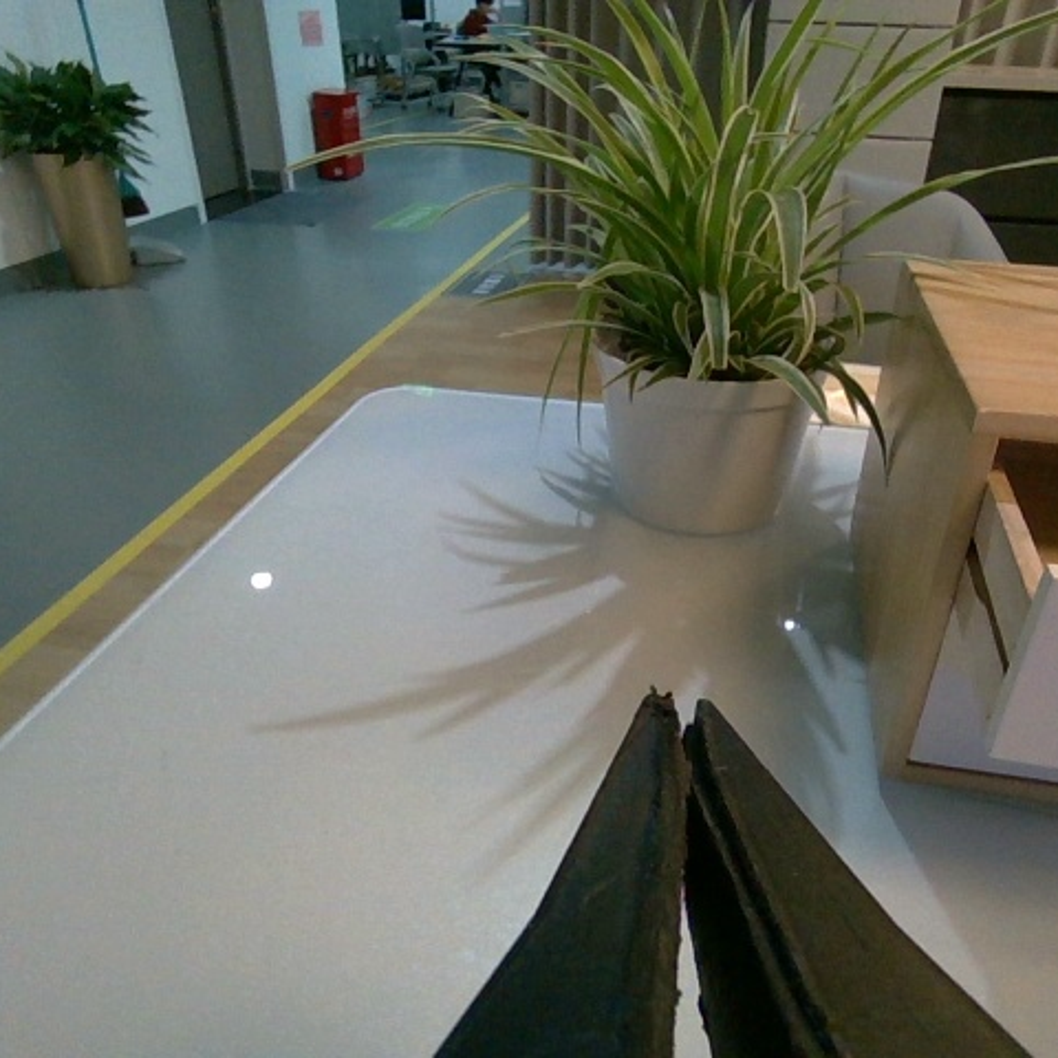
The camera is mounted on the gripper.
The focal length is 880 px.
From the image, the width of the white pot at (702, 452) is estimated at 14 centimeters.
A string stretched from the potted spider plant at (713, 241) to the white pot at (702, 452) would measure 15 centimeters.
